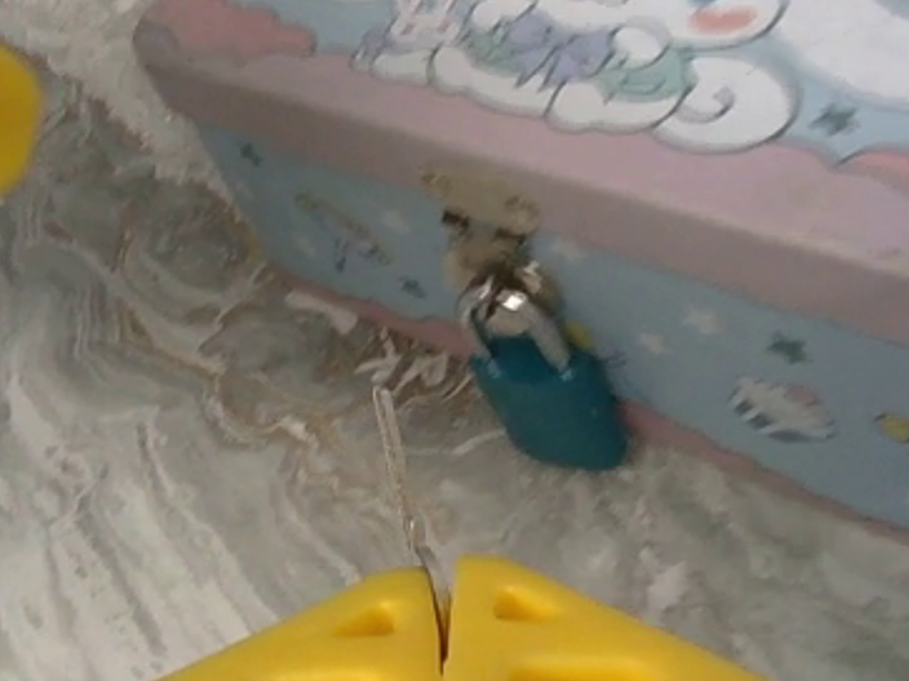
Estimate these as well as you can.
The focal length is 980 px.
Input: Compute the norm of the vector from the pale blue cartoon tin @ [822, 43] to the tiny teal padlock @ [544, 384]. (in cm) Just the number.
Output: 7.0
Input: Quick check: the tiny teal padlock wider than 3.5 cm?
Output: no
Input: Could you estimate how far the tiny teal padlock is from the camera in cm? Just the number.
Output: 16.9
